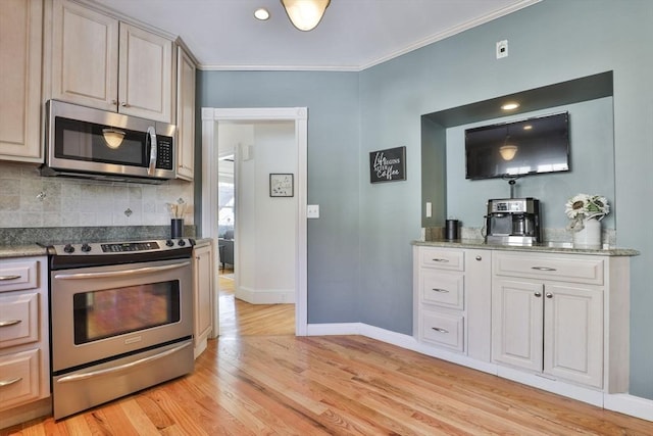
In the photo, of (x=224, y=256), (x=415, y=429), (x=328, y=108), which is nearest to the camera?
(x=415, y=429)

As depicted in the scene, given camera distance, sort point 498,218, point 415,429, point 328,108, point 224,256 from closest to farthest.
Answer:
point 415,429 → point 498,218 → point 328,108 → point 224,256

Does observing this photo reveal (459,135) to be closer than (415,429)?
No

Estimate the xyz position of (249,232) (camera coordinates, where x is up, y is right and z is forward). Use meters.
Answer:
(-0.19, -1.01, 4.34)

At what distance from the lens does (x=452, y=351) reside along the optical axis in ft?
8.09

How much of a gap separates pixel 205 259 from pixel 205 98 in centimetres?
148

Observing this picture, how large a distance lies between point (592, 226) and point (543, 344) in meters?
0.81

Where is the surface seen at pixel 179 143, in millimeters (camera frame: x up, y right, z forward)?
(595, -1178, 2635)

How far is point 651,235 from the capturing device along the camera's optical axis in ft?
5.88

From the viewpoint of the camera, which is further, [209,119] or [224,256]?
[224,256]

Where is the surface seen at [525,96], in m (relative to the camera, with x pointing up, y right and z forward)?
(0.84, 1.38, 2.29)

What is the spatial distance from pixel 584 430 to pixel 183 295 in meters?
2.44

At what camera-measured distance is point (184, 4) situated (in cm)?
218

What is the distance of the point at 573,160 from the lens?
7.71 ft

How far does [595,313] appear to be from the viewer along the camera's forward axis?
187 cm

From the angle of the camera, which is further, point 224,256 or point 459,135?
point 224,256

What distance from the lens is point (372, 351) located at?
2688mm

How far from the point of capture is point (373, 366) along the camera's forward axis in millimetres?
2418

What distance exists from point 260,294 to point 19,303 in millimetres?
2717

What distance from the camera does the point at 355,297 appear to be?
10.2ft

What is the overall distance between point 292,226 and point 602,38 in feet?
11.0

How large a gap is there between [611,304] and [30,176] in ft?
11.9

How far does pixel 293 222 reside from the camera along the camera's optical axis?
14.2ft
